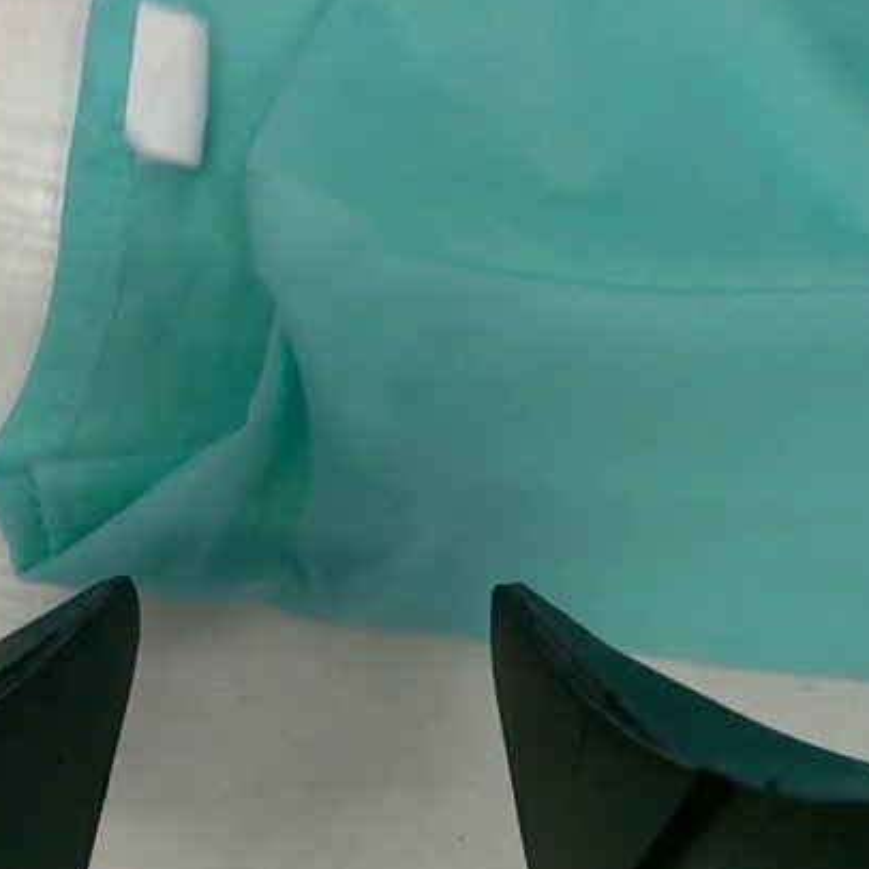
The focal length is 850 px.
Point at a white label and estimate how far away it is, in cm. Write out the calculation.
Pixel: (165, 103)
Opposite edges: (129, 80), (205, 88)
Size in pixels = sqrt((205 - 129)**2 + (88 - 80)**2) = 76 px
True size ~ 1.5 cm
Distance from the camera = focal length * true size / size in pixels = 850 * 1.5 / 76 = 16.8 cm
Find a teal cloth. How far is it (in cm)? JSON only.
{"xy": [608, 292], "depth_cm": 16.7}
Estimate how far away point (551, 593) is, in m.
0.198
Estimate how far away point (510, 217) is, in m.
0.169
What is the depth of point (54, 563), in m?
0.165
